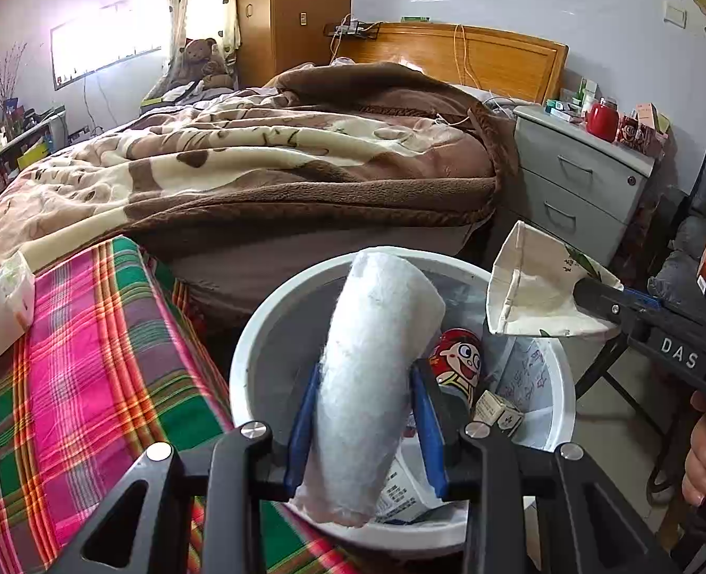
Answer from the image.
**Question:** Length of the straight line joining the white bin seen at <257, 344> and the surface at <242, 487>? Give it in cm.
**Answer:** About 16.6 cm.

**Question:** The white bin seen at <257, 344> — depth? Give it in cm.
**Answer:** About 21.7 cm.

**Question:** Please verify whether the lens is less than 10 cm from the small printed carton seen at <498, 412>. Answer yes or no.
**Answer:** No.

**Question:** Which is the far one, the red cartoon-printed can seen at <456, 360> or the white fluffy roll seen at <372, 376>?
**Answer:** The red cartoon-printed can.

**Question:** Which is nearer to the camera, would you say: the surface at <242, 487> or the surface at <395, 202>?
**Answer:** The surface at <242, 487>.

